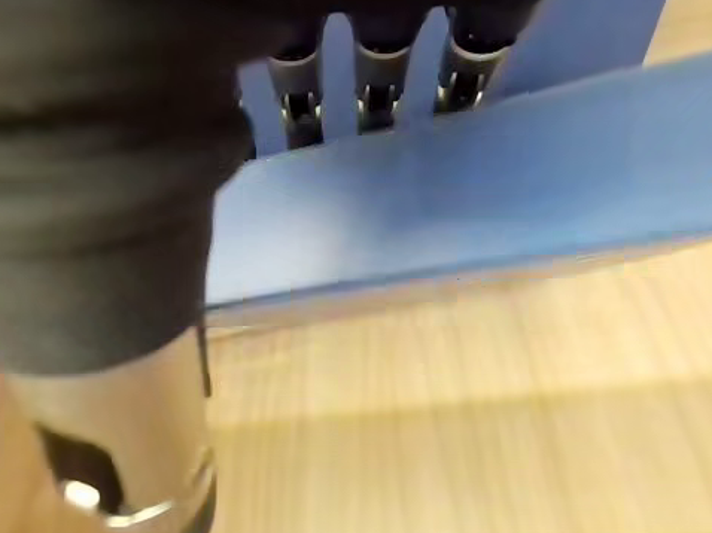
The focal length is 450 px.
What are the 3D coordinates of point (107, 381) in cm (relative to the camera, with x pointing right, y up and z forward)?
(-3.4, -1.6, 6.0)

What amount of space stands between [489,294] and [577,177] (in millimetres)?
268

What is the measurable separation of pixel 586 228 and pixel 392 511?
25.4 centimetres

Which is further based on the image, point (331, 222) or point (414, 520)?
point (414, 520)

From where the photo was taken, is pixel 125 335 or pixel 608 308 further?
pixel 608 308

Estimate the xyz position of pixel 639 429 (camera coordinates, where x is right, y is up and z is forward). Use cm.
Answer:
(17.4, -10.1, 28.9)

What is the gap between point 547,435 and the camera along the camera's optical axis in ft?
0.971

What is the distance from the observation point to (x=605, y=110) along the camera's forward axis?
0.324 ft

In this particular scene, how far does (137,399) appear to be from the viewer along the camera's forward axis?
6.3cm

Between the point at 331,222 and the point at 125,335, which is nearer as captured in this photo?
the point at 125,335

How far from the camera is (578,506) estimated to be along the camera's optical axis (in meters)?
0.271

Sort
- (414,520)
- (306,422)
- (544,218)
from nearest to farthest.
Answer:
(544,218) < (414,520) < (306,422)

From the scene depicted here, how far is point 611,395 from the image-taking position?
0.996 feet

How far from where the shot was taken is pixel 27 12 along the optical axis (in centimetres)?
3.8

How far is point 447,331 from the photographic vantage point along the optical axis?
0.345 m

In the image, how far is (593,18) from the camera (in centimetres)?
20.0

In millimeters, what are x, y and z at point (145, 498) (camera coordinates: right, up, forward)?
(-34, -38, 71)

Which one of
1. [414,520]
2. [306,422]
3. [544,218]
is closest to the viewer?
[544,218]

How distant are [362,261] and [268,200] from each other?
0.026 metres

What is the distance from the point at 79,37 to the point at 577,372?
1.106 feet

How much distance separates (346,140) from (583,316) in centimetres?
28.7

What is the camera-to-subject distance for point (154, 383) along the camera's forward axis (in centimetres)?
6.4

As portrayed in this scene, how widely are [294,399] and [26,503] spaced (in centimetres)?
17.2
